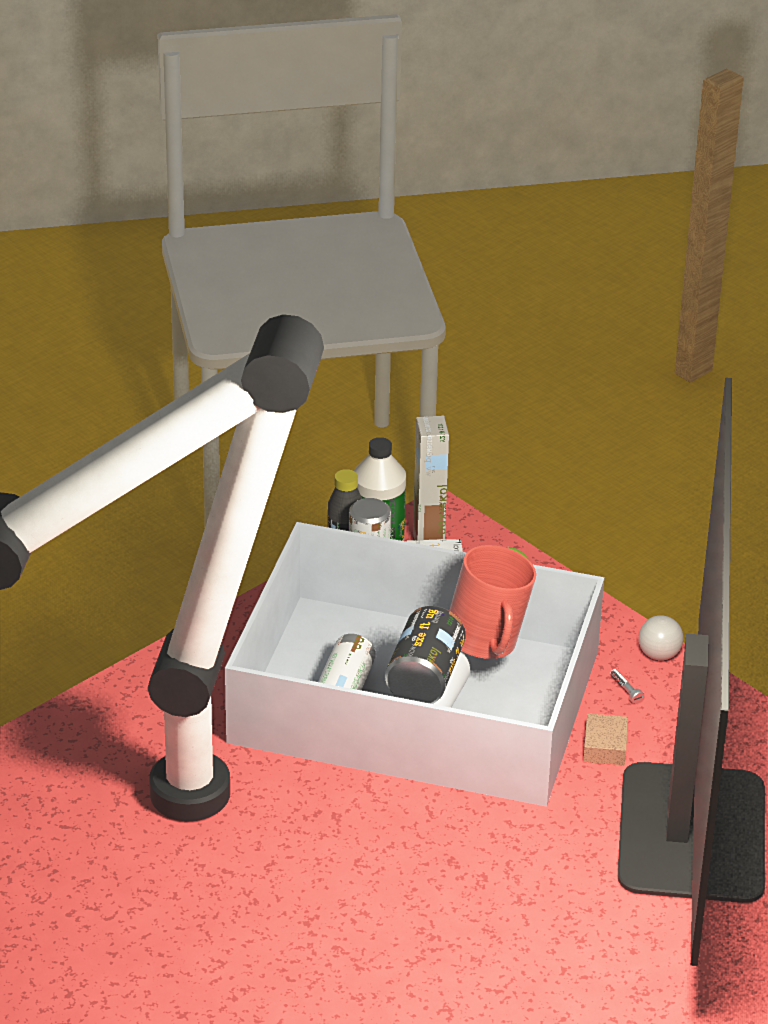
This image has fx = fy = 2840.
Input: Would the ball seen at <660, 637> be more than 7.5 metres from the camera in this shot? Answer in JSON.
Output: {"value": false}
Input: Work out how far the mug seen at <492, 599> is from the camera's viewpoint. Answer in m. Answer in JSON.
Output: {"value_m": 3.43}
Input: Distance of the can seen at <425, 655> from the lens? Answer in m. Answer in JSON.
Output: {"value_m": 3.35}
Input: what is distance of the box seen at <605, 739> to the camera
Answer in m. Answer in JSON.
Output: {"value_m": 3.44}
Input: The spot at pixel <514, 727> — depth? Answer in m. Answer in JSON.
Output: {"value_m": 3.32}
